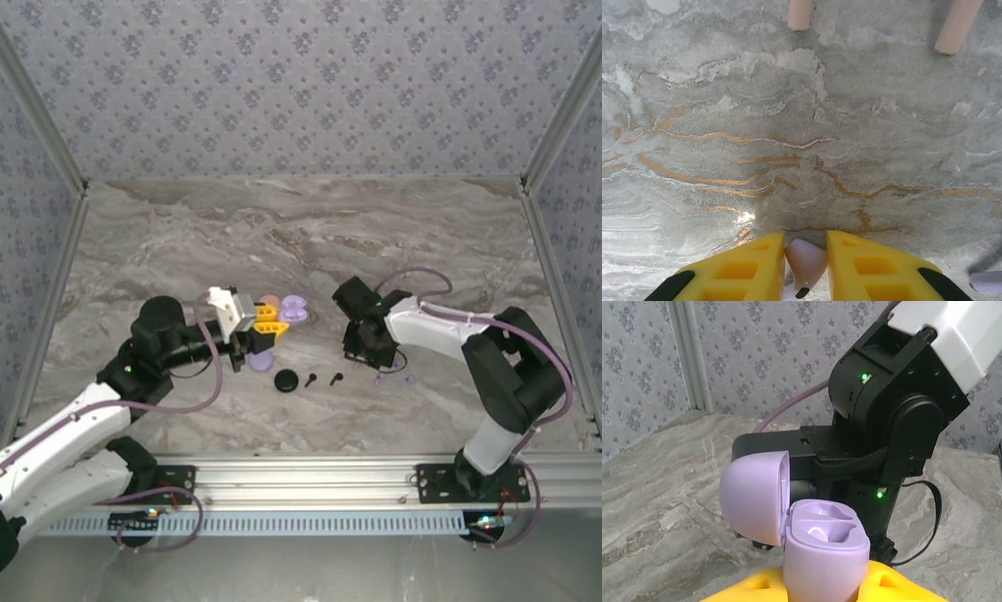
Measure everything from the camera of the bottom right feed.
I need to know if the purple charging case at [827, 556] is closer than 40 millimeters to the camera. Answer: No.
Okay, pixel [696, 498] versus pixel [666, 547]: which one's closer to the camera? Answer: pixel [666, 547]
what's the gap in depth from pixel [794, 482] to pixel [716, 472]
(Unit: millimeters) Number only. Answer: 400
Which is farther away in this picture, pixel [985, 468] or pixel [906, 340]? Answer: pixel [985, 468]
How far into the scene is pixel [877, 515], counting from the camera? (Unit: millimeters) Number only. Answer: 250
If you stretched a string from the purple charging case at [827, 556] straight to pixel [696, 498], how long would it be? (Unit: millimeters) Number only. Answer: 521
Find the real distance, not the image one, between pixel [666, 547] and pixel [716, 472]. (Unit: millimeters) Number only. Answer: 185
